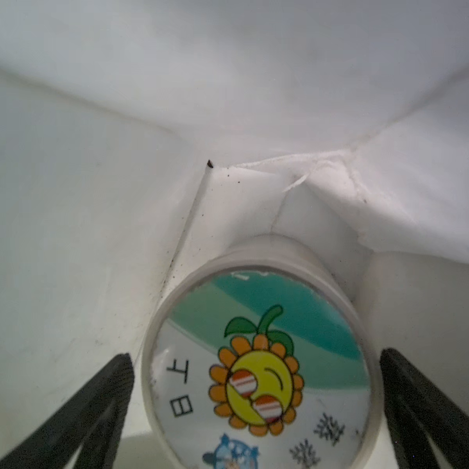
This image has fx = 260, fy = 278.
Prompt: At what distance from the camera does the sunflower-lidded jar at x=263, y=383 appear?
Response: ~9.3 cm

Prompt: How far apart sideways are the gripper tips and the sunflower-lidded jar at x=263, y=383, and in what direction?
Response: 0.2 cm right

